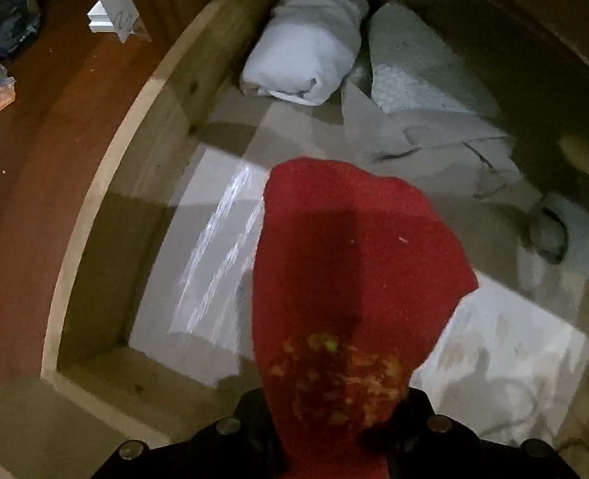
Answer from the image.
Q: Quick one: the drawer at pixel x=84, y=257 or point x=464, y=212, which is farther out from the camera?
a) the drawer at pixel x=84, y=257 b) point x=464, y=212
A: b) point x=464, y=212
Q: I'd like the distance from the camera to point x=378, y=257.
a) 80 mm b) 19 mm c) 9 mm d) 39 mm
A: a) 80 mm
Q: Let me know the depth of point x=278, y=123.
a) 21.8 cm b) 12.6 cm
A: a) 21.8 cm
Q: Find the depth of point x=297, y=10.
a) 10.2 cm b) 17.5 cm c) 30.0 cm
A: b) 17.5 cm
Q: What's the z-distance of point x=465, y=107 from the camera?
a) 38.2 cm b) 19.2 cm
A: b) 19.2 cm
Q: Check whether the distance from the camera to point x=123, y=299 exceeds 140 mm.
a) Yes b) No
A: a) Yes
